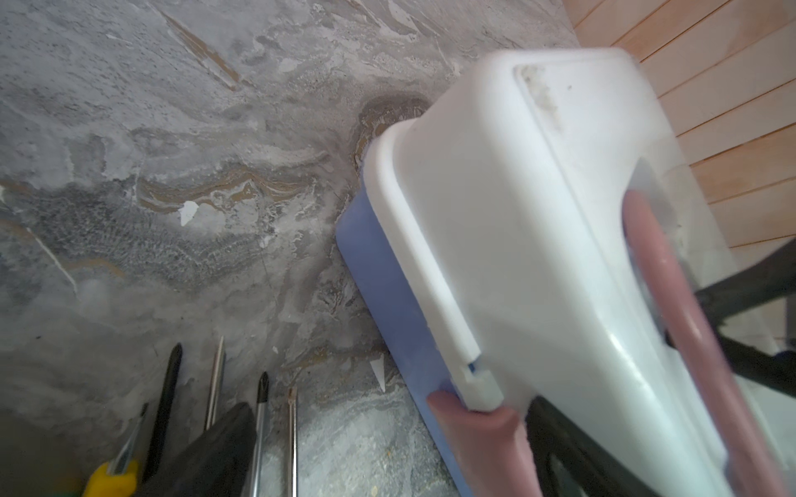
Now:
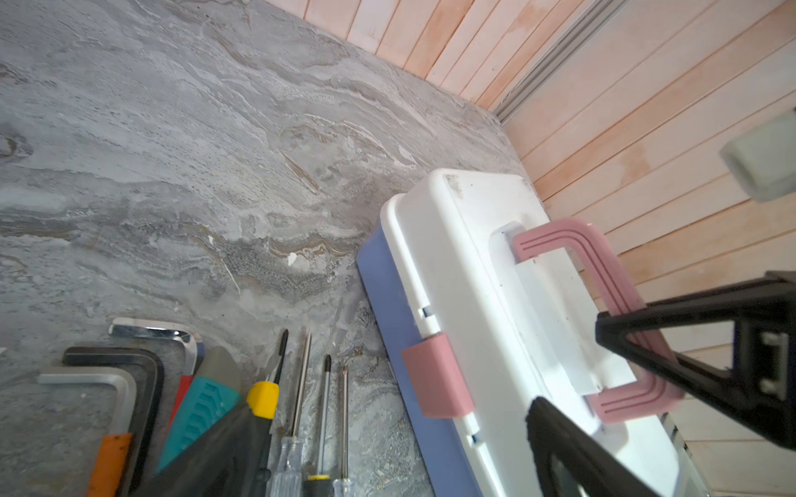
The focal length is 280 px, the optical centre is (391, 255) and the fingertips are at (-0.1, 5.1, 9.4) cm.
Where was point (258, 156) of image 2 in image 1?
[103, 15]
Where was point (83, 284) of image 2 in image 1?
out of view
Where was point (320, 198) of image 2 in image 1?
[243, 97]
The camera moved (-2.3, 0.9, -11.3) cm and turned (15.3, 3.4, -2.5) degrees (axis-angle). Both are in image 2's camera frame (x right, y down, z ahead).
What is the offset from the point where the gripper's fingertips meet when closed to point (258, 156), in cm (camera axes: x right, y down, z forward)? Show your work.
In image 1: (103, 15)
Lens distortion: small
With the camera's turn undone = (103, 15) rotated by (-15.3, -3.4, 2.5) degrees = (130, 103)
Parallax in x = 130 - 258 = -128 px
Pixels from centre = 130 - 391 = -261 px
Depth = (focal length × move right - pixels from centre × move ahead) / parallax = (280 × (-2.3) - (-261) × (-11.3)) / (-128) = (-644 - 2949.3) / (-128) = -3593.3 / (-128) = 28.1 cm
Right of the camera ≈ -13.3 cm
Down from the camera ≈ -9.3 cm
Offset = (right, down, depth) - fingertips = (-13.3, -9.3, 28.1) - (-0.1, 5.1, 9.4) = (-13.2, -14.4, 18.7) cm
Between the fingers? no
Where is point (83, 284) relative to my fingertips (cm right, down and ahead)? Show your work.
In image 1: out of view, so can't triangulate
Estimated depth ≈ 16.8 cm
Right of the camera ≈ -18.6 cm
Down from the camera ≈ 1.6 cm
Offset = (right, down, depth) - fingertips = (-18.6, 1.6, 16.8) - (-0.1, 5.1, 9.4) = (-18.5, -3.5, 7.4) cm
Between the fingers? no
